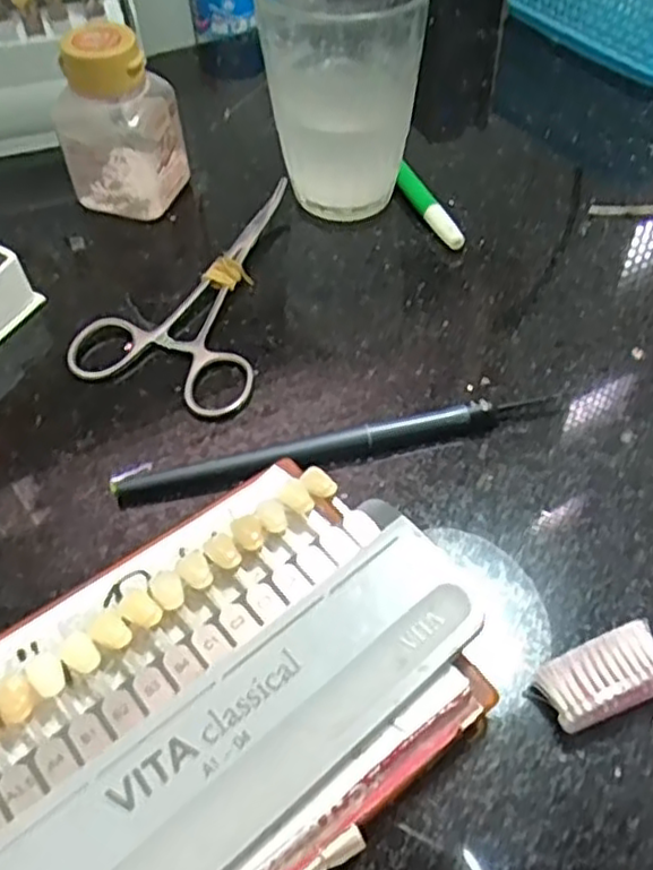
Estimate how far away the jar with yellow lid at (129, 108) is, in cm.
31.9
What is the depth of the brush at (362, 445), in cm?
25.9
